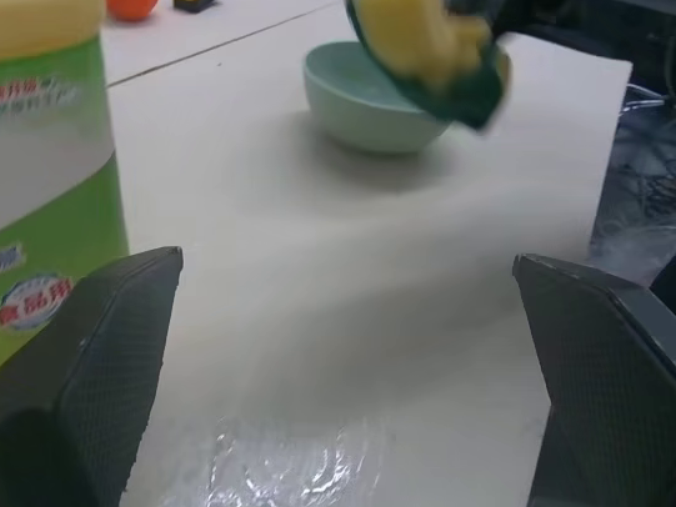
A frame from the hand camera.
Q: Ranking the spot at (x=89, y=29) and the spot at (x=512, y=455) by distance from the camera, which comes out farther?
A: spot at (x=512, y=455)
Q: How far away from the viewer does the spot at (x=644, y=415) sit (millimetres)?
A: 66
Q: What depth would a depth sensor at the camera report for the spot at (x=214, y=412) (millimetres)?
A: 218
